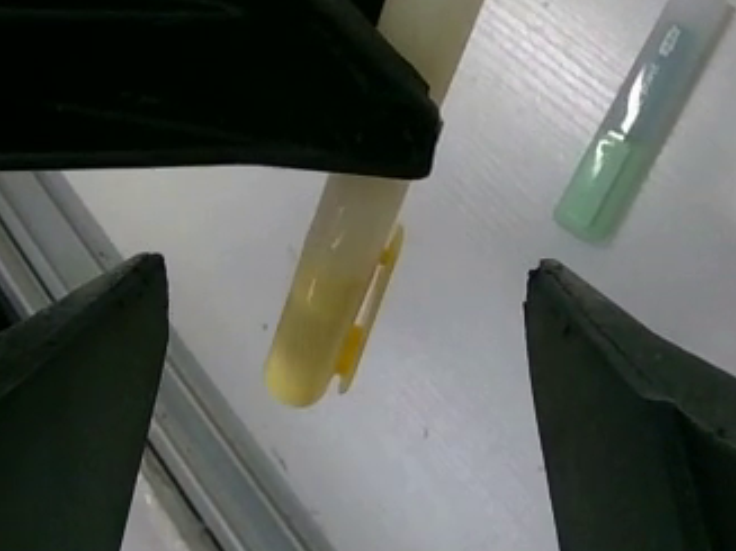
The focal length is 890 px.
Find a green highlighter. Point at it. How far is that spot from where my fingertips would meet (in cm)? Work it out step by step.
Where the fingertips would meet: pixel (342, 278), depth ≈ 14.9 cm
Green highlighter: pixel (680, 46), depth ≈ 37.4 cm
Ahead = object depth - fingertip depth = 37.4 - 14.9 = 22.5 cm
Right of the fingertips ≈ 13.5 cm
Down from the fingertips ≈ -6.9 cm
Straight-line distance = √(ahead² + right² + down²) = √(22.5² + 13.5² + (-6.9)²) = 27.1 cm
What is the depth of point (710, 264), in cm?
36.1
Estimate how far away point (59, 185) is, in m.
0.555
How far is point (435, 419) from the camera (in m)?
0.410
